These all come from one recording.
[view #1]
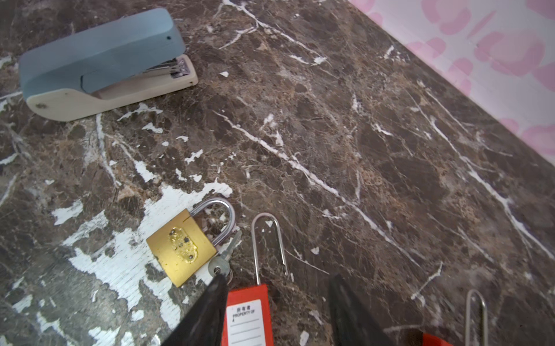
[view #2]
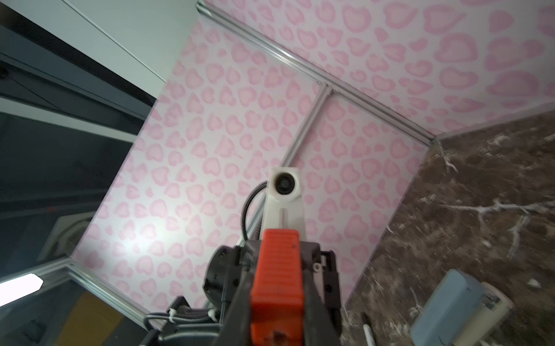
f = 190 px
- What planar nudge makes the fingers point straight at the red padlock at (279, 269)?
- The move is 0.2 cm right and 1.7 cm up.
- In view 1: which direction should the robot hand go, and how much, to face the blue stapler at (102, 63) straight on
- 15.6 cm left and 9.3 cm up in the gripper's frame.
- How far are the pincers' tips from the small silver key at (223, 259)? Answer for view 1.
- That's about 9.9 cm.
